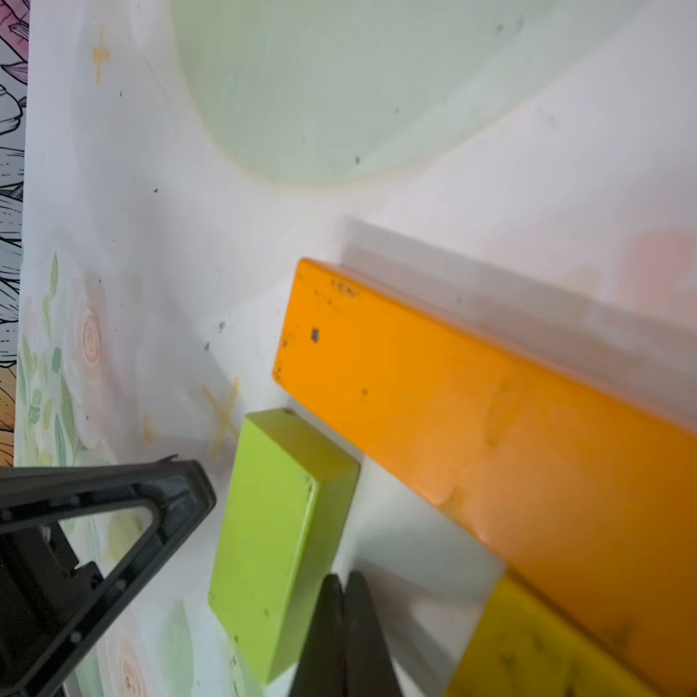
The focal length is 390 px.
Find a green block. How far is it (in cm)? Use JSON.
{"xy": [295, 475], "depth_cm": 8.6}
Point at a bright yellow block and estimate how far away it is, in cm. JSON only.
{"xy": [528, 654], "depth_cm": 5.7}
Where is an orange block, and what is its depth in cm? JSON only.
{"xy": [694, 555], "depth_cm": 4.4}
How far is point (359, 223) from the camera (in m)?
0.09
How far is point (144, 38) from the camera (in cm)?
15.0
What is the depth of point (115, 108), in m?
0.17
